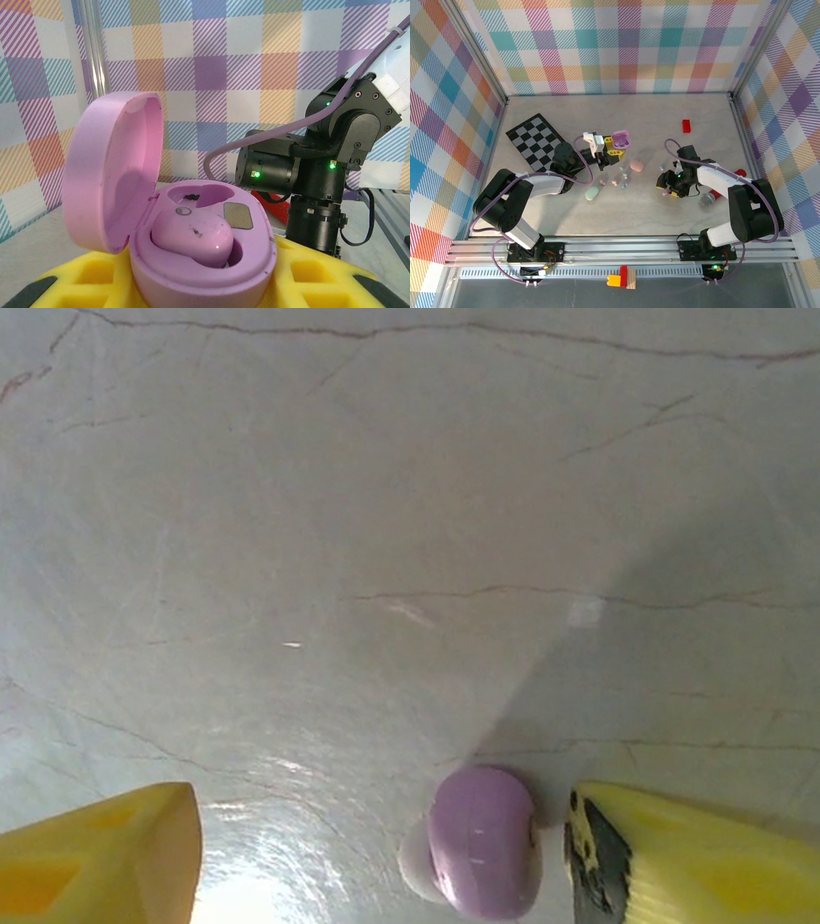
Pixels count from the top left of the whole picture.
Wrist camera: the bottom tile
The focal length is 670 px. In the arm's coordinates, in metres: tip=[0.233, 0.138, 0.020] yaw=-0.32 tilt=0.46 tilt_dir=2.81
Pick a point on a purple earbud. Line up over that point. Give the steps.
Purple earbud: at (484, 843)
Where the gripper would land: (416, 763)
Gap right in the picture ≈ 0.014 m
Gap up in the picture ≈ -0.001 m
Picture right, in the arm's axes = (cos(yaw), sin(yaw)) = (cos(-0.32), sin(-0.32)) = (0.949, -0.315)
Picture up, in the arm's axes = (-sin(yaw), cos(yaw)) = (0.315, 0.949)
Move = gap right × picture right + gap up × picture up = 0.014 × (0.949, -0.315) + (-0.001) × (0.315, 0.949) = (0.013, -0.005) m
Goal = tip + move = (0.233, 0.138) + (0.013, -0.005) = (0.246, 0.133) m
Length of the move = √(0.013² + (-0.005)²) = 0.014 m
Lined up already (within 0.02 m)? 0.014 < 0.02, so yes
